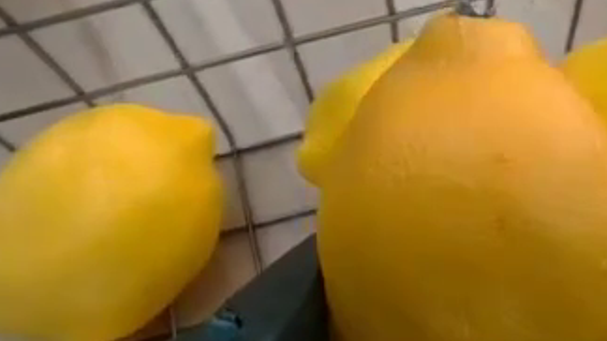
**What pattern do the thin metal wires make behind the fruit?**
The wires cross each other to form a grid.

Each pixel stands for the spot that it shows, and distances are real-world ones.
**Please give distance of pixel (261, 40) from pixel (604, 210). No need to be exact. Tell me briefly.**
15 cm

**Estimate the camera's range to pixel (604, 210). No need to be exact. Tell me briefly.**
Close to 7 cm.

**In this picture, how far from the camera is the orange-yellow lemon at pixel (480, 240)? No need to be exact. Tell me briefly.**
Estimated at 7 cm.

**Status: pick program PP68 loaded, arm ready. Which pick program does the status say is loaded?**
PP68

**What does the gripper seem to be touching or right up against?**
a large orange-yellow lemon

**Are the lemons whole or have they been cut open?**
The lemons in view look whole and uncut.

